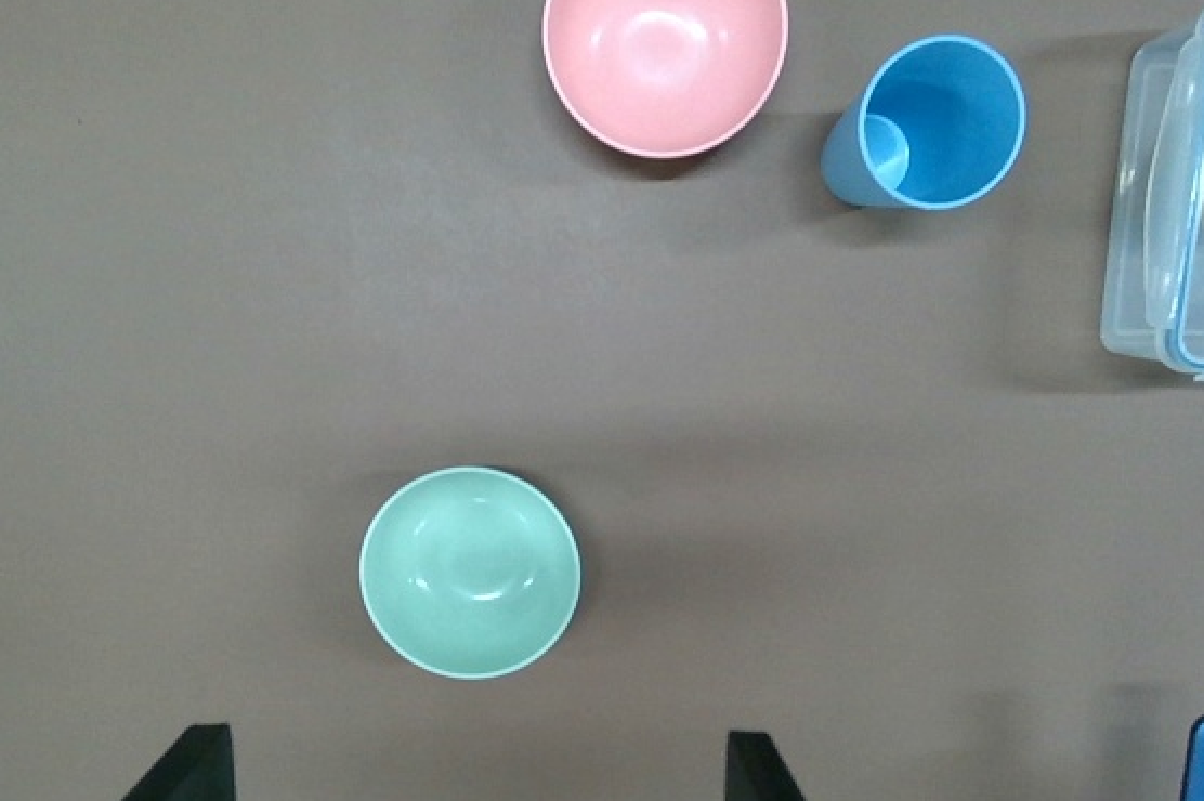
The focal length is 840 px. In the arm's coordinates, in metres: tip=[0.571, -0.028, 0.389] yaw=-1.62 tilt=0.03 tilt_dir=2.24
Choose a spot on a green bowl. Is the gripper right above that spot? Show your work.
Green bowl: at (466, 559)
Where the gripper would land: (533, 452)
Error right in the picture ≈ -0.046 m
Error up in the picture ≈ -0.070 m
Picture right, in the arm's axes = (cos(yaw), sin(yaw)) = (cos(-1.62), sin(-1.62)) = (-0.049, -0.999)
Picture up, in the arm's axes = (-sin(yaw), cos(yaw)) = (0.999, -0.049)
Move = error right × picture right + error up × picture up = -0.046 × (-0.049, -0.999) + (-0.070) × (0.999, -0.049) = (-0.068, 0.049) m
Target = tip + move = (0.571, -0.028) + (-0.068, 0.049) = (0.503, 0.021) m
Distance to move = √((-0.068)² + 0.049²) = 0.084 m
Lined up (within 0.02 m)? 0.084 ≥ 0.02, so no
